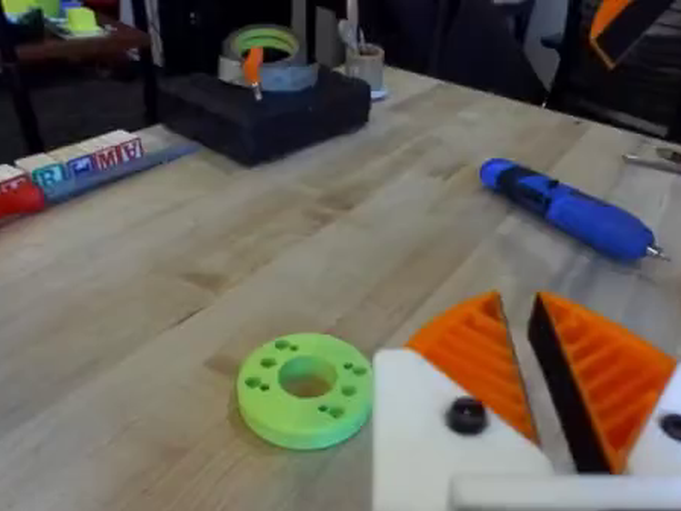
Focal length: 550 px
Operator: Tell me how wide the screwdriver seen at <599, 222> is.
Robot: My estimate is 4.4 cm.
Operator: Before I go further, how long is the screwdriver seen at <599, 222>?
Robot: I'd guess 21.8 cm.
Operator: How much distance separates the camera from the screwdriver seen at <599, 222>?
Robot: 55.0 cm.
